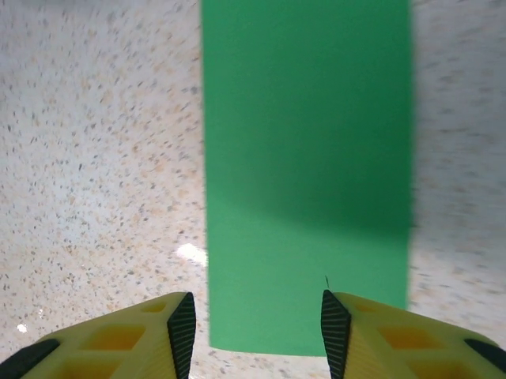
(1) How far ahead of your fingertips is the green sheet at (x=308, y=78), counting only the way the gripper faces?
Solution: About 9 centimeters
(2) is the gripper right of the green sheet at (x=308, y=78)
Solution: No
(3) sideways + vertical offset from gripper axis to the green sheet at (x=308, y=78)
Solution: Right by 2 centimeters / up by 6 centimeters
